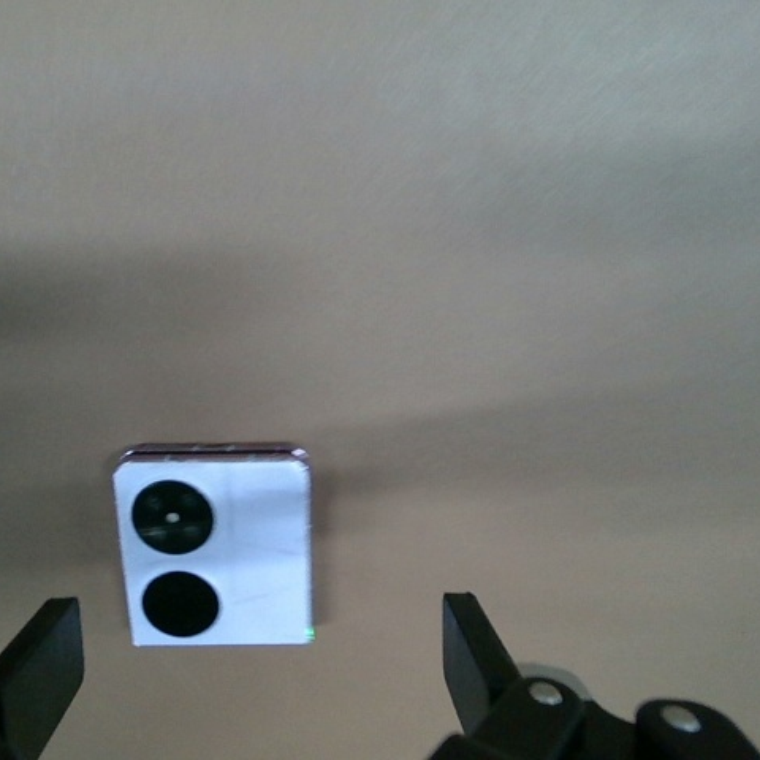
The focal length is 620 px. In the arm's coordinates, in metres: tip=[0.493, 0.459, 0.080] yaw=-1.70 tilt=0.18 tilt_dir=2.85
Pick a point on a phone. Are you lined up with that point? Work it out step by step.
Phone: at (212, 515)
Spot straight below the gripper: (276, 494)
Offset right in the image ~ -0.024 m
Offset up in the image ~ -0.008 m
Image right, in the arm's axes = (cos(yaw), sin(yaw)) = (cos(-1.70), sin(-1.70)) = (-0.129, -0.992)
Image up, in the arm's axes = (-sin(yaw), cos(yaw)) = (0.992, -0.129)
Move = offset right * image right + offset up * image up = -0.024 * (-0.129, -0.992) + (-0.008) * (0.992, -0.129) = (-0.005, 0.025) m
Goal = tip + move = (0.493, 0.459) + (-0.005, 0.025) = (0.488, 0.484) m
Length of the move = sqrt((-0.005)**2 + 0.025**2) = 0.025 m
Lined up (within 0.02 m)? 0.025 >= 0.02, so no
